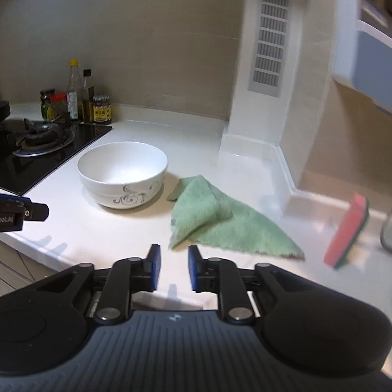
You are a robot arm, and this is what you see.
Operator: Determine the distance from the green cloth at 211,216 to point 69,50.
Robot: Taking depth into account, the green cloth at 211,216 and point 69,50 are 846 mm apart.
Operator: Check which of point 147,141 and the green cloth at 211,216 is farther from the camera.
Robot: When point 147,141 and the green cloth at 211,216 are compared by camera distance, the farther is point 147,141.
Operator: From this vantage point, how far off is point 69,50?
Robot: From the lens, point 69,50 is about 627 mm away.
